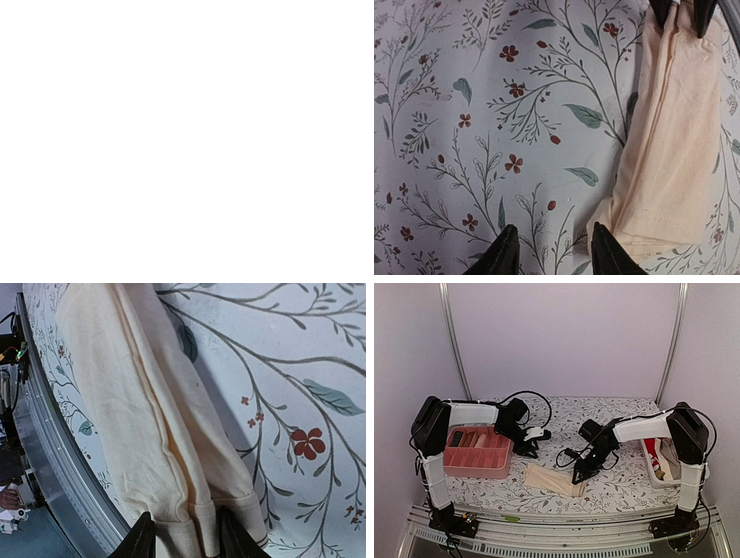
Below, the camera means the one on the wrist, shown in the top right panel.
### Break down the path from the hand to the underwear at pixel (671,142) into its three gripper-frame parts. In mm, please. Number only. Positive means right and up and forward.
(82, 30, 45)

